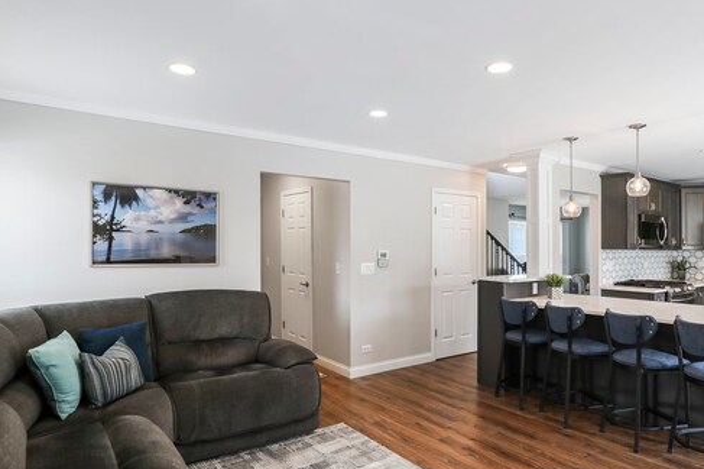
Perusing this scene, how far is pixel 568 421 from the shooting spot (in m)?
3.59

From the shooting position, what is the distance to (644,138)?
13.9 ft

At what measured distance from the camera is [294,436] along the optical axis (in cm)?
348

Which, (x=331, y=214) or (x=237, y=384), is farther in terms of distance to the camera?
(x=331, y=214)

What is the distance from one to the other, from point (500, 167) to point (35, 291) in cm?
496

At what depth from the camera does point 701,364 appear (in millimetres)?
2967

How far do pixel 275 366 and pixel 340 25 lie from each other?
2.48 m

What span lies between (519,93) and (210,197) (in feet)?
8.94

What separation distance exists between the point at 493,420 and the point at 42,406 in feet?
10.2

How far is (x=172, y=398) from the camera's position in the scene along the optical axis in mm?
3063

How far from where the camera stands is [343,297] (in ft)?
16.8

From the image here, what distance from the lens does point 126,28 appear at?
2.42 metres

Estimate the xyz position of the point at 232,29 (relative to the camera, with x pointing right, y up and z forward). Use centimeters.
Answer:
(-59, 103, 238)

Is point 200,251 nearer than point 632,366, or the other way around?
point 632,366

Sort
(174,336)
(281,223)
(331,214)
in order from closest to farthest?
(174,336) → (331,214) → (281,223)

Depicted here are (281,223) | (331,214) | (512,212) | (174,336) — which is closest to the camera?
(174,336)

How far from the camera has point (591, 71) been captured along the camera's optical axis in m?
2.69

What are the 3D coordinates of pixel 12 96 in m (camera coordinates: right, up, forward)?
(-2.38, 0.98, 3.48)

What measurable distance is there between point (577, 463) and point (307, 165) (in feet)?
11.3

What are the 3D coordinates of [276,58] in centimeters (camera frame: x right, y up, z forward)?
(-43, 102, 271)

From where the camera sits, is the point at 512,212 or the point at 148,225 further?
the point at 512,212

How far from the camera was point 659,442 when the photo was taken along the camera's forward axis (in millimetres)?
3195

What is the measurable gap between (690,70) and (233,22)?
263 centimetres
